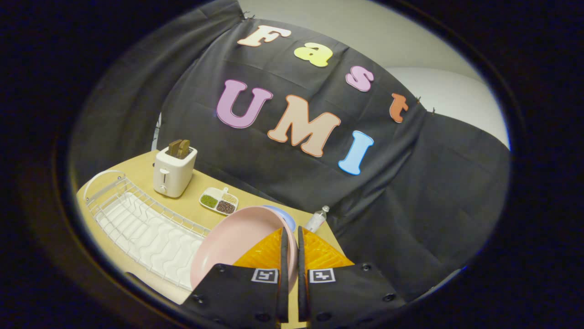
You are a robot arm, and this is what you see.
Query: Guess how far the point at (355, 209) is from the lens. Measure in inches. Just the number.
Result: 38
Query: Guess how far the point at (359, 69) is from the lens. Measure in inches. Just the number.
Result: 27
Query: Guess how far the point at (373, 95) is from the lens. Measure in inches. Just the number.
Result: 30
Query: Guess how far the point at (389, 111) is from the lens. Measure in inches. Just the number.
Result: 32
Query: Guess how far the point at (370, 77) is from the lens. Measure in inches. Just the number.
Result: 28
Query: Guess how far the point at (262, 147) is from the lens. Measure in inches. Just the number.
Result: 32
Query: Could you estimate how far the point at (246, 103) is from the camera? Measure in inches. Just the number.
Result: 28
